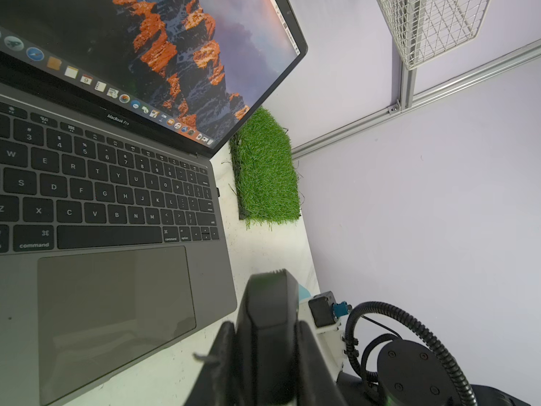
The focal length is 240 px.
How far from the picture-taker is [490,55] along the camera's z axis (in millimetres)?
640

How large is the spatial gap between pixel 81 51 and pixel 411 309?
33.36 inches

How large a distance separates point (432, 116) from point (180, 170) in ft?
2.47

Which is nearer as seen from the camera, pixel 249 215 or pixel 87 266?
pixel 87 266

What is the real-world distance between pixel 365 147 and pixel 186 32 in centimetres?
70.2

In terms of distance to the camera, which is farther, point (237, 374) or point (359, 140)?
point (359, 140)

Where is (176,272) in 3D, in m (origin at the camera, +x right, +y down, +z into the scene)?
(-0.103, 0.070, 0.265)

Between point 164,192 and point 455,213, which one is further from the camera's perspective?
point 455,213

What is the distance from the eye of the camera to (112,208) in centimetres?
21.8

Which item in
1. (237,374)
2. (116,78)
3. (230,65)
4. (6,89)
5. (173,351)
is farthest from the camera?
(230,65)

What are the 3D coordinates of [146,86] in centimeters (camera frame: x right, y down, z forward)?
(-12.2, -10.8, 23.7)

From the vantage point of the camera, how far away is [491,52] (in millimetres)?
629

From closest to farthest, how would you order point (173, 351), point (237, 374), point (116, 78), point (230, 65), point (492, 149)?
1. point (237, 374)
2. point (116, 78)
3. point (173, 351)
4. point (230, 65)
5. point (492, 149)

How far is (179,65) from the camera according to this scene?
0.788ft

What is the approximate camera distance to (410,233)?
0.72 meters

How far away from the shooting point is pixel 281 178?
62.8 cm

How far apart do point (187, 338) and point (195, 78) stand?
26.5 centimetres

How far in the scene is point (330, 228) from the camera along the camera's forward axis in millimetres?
825

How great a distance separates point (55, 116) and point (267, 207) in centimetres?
37.6

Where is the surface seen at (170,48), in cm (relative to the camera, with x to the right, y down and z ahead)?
(-9.3, -13.5, 22.3)

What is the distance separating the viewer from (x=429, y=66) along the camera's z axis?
2.065ft

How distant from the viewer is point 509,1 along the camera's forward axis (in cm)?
49.4

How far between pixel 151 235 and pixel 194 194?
0.09m
